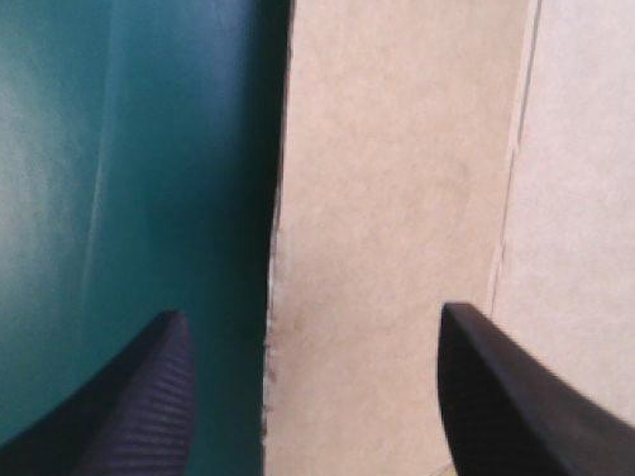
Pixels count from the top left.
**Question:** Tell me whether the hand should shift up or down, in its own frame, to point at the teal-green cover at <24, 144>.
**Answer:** In the end effector's frame, the vertical direction toward the teal-green cover at <24, 144> is up.

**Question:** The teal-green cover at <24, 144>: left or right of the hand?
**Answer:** The teal-green cover at <24, 144> is positioned to the gripper's left.

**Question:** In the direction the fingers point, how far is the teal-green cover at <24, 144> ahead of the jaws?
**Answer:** Projected onto the approach axis, the distance from the fingertips to the teal-green cover at <24, 144> comes to 7.1 centimetres.

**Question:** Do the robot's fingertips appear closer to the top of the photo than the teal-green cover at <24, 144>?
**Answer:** No.

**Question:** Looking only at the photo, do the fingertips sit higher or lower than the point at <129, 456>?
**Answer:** In the photo, the fingertips appear higher than the point at <129, 456>.

